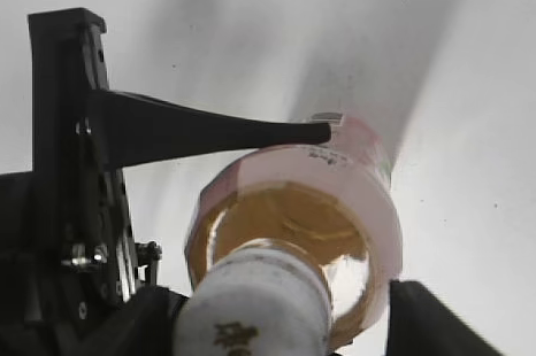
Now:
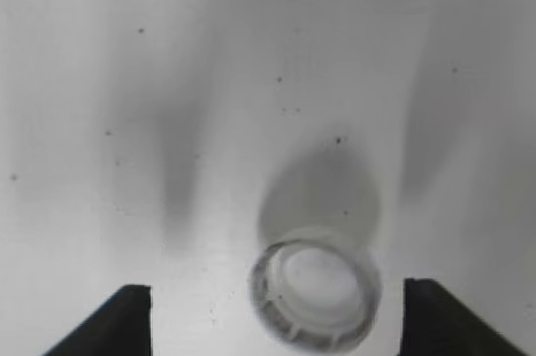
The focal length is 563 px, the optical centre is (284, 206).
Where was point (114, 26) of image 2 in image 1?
out of view
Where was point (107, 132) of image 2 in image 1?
out of view
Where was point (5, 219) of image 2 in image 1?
out of view
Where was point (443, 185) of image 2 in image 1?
out of view
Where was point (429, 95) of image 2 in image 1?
out of view
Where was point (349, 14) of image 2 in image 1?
out of view
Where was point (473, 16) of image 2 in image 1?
out of view
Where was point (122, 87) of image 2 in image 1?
out of view
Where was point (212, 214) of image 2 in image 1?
out of view
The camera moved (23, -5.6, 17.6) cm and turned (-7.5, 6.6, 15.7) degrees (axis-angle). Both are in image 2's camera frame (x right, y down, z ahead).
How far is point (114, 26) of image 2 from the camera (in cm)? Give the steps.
Match in image 1: out of view, so can't triangulate
Estimated depth ≈ 11.9 cm
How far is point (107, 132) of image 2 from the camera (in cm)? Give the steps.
Match in image 1: out of view, so can't triangulate
Estimated depth ≈ 12.8 cm
